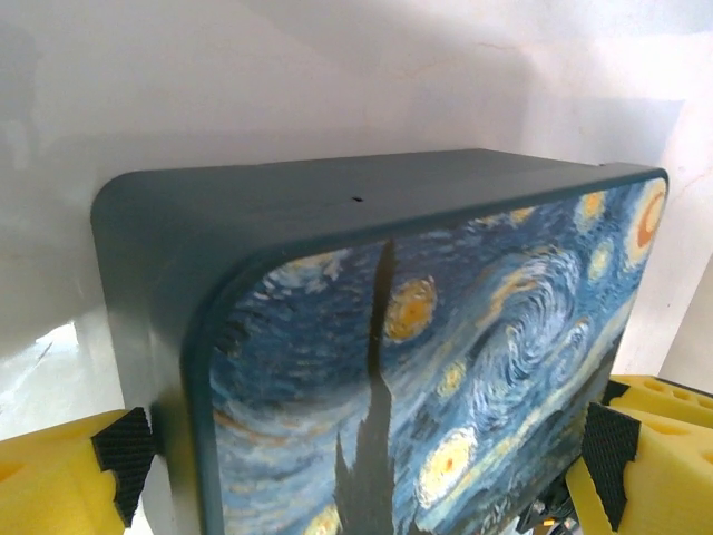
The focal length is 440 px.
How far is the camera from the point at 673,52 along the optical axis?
0.305m

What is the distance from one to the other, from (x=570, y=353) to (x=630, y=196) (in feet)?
0.173

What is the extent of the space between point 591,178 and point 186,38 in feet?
0.373

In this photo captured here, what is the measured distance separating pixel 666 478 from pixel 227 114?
0.412 ft

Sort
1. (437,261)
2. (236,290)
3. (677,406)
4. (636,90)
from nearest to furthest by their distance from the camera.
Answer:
(236,290)
(437,261)
(677,406)
(636,90)

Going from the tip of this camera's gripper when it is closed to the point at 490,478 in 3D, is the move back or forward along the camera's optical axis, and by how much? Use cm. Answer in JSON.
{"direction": "forward", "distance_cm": 4.1}

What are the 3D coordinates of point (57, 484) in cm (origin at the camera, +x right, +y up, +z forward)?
(-4.7, -3.4, 6.8)

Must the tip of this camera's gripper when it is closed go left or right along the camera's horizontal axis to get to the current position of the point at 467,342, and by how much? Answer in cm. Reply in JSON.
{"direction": "right", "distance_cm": 2.4}

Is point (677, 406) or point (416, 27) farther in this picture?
point (677, 406)

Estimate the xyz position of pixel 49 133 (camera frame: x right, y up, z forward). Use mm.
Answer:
(-69, 30, 97)

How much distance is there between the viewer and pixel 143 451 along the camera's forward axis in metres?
0.092

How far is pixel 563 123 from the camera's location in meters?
0.238

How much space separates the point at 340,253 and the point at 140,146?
0.070 meters

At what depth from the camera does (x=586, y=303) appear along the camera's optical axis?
0.137m

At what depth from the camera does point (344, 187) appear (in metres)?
0.106

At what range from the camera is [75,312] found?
11.2 cm

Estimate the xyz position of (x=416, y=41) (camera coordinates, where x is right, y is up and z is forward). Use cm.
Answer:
(2.1, 8.0, 15.5)

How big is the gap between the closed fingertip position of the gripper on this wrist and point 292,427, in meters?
0.022

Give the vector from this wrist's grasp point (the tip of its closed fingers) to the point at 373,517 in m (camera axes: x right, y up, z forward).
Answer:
(0.002, -0.022, 0.006)

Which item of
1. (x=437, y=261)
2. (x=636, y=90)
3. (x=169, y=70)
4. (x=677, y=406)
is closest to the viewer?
(x=437, y=261)

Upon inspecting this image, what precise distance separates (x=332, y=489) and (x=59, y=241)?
8.6 cm

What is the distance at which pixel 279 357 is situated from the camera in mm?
72

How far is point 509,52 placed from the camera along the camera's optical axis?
0.623 ft

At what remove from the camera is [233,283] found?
2.48 inches

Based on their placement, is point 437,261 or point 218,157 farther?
point 218,157

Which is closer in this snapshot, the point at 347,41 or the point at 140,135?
the point at 140,135

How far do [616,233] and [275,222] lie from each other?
0.373 ft
